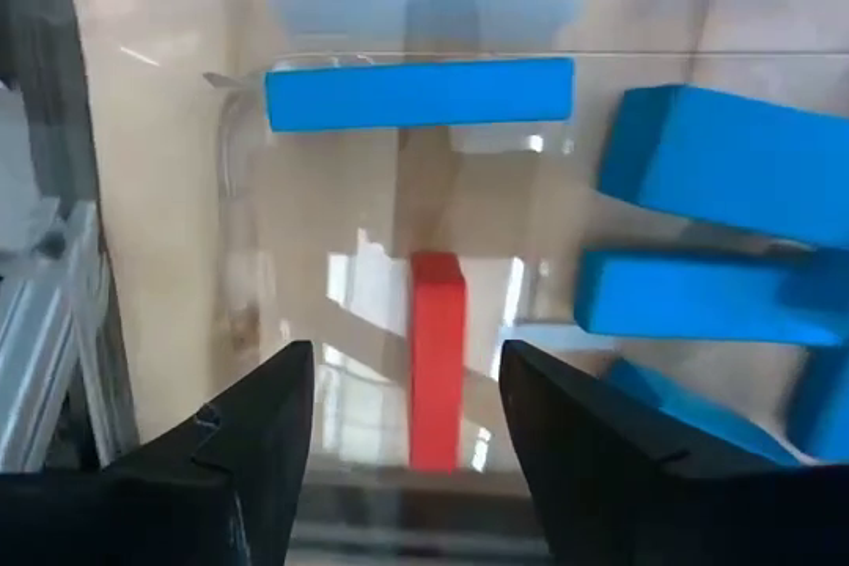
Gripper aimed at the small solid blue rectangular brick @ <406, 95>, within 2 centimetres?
No

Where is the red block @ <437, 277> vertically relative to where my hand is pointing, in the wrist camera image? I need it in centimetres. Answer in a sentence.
To line the gripper up with the red block @ <437, 277> in its own frame, it must move 0.7 centimetres up.

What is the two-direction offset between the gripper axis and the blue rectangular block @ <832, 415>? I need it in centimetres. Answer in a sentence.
The alignment correction needed for the blue rectangular block @ <832, 415> in the tool frame is 13.5 centimetres right and 4.1 centimetres down.

